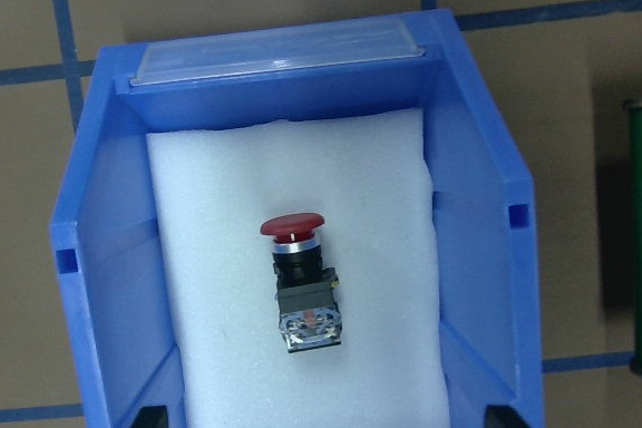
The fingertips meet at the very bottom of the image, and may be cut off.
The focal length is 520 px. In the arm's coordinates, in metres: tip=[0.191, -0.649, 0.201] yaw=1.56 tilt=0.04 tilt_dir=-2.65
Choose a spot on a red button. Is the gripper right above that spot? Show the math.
Red button: at (293, 227)
Where the gripper would land: (318, 310)
Error right in the image ≈ -0.014 m
Error up in the image ≈ 0.049 m
Image right, in the arm's axes = (cos(yaw), sin(yaw)) = (cos(1.56), sin(1.56)) = (0.011, 1.000)
Image up, in the arm's axes = (-sin(yaw), cos(yaw)) = (-1.000, 0.011)
Move = error right × image right + error up × image up = -0.014 × (0.011, 1.000) + 0.049 × (-1.000, 0.011) = (-0.049, -0.013) m
Goal = tip + move = (0.191, -0.649) + (-0.049, -0.013) = (0.142, -0.662) m
Distance to move = √((-0.049)² + (-0.013)²) = 0.051 m
Lined up (within 0.02 m)? 0.051 ≥ 0.02, so no
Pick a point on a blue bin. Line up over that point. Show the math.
Blue bin: at (395, 61)
Where the gripper would land: (318, 310)
Error right in the image ≈ 0.043 m
Error up in the image ≈ 0.136 m
Image right, in the arm's axes = (cos(yaw), sin(yaw)) = (cos(1.56), sin(1.56)) = (0.011, 1.000)
Image up, in the arm's axes = (-sin(yaw), cos(yaw)) = (-1.000, 0.011)
Move = error right × image right + error up × image up = 0.043 × (0.011, 1.000) + 0.136 × (-1.000, 0.011) = (-0.136, 0.044) m
Goal = tip + move = (0.191, -0.649) + (-0.136, 0.044) = (0.055, -0.605) m
Distance to move = √((-0.136)² + 0.044²) = 0.143 m
Lined up to begin with (within 0.02 m)? 0.143 ≥ 0.02, so no
